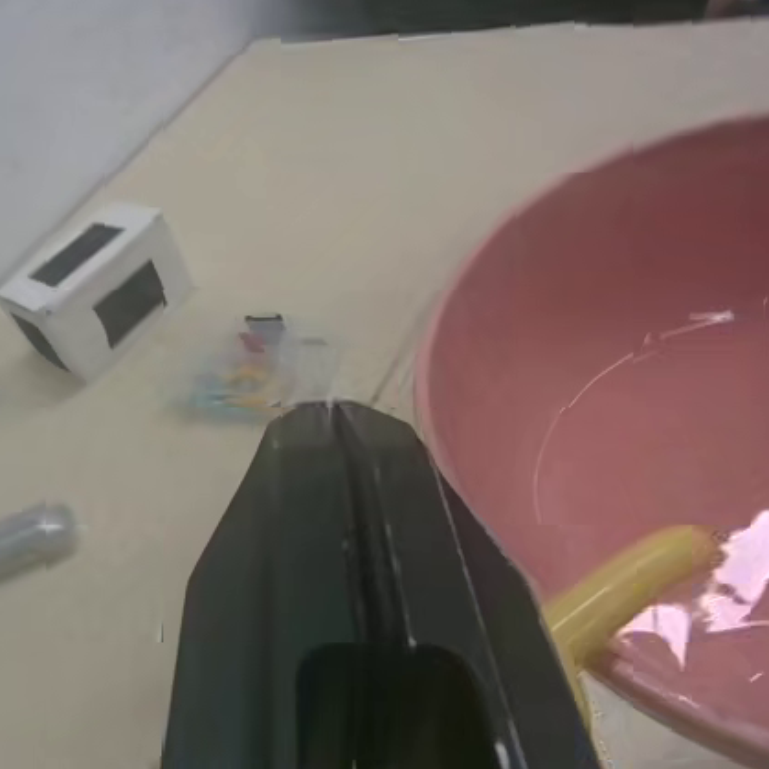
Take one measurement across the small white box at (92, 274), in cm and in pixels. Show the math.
True size ≈ 9.2 cm
Edge pixels: (57, 236), (144, 331)
Size in the image = sqrt((144 - 57)^2 + (331 - 236)^2) = 129 px
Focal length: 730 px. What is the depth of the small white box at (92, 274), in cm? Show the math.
Depth = focal length * true size / size in the image = 730 * 9.2 / 129 = 52.1 cm
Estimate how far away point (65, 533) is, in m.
0.392
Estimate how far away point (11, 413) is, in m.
0.502
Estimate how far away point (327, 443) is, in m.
0.082
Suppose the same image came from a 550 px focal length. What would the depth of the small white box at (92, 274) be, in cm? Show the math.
Depth = focal length * true size / size in the image = 550 * 9.2 / 129 = 39.2 cm
